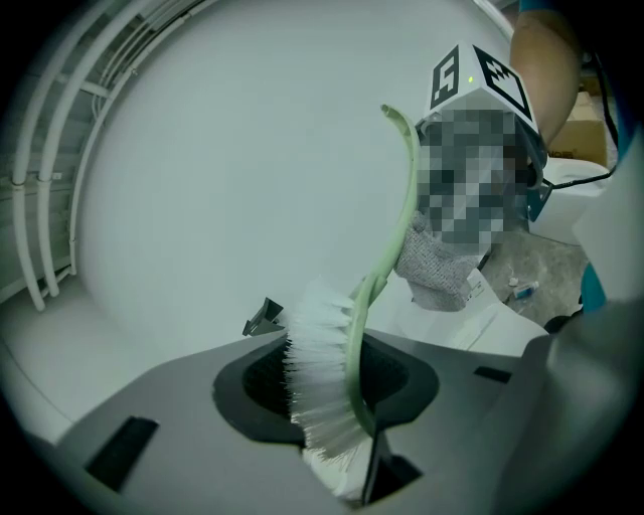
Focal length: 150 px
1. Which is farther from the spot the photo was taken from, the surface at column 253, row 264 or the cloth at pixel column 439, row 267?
I think the surface at column 253, row 264.
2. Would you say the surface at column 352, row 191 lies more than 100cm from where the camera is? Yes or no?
No.
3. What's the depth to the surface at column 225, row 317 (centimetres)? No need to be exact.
The camera is 66cm from the surface at column 225, row 317.
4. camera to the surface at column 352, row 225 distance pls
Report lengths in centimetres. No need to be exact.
Close to 61cm.
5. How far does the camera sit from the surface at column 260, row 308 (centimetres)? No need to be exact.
The depth is 67cm.
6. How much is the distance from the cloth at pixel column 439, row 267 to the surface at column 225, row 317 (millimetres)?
~854mm
